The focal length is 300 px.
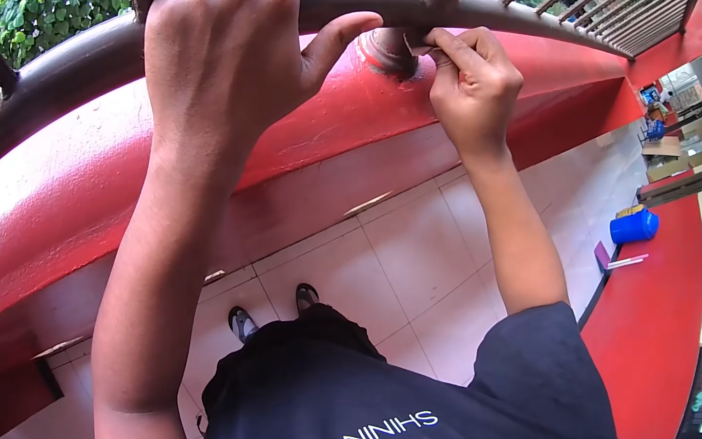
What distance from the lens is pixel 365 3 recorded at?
0.171m

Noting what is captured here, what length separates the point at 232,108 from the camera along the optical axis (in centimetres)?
13.4

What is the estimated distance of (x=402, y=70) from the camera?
26.6 centimetres

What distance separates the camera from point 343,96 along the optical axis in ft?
0.807

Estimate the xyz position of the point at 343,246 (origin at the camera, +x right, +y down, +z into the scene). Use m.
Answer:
(-0.036, 0.136, 1.503)

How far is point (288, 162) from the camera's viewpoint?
21.7cm

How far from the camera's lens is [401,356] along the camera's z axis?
1.486 m

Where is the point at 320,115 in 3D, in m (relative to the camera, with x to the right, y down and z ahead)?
(-0.025, -0.084, 0.234)

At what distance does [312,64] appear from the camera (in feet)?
0.501

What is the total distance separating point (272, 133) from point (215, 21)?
115mm

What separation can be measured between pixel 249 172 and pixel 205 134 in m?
0.072

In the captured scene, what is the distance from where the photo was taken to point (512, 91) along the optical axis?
0.205 m

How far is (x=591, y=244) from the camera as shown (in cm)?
224.0

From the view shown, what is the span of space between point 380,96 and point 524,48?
0.362 meters

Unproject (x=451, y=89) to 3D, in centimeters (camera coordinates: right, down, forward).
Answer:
(8.6, -11.2, 23.2)
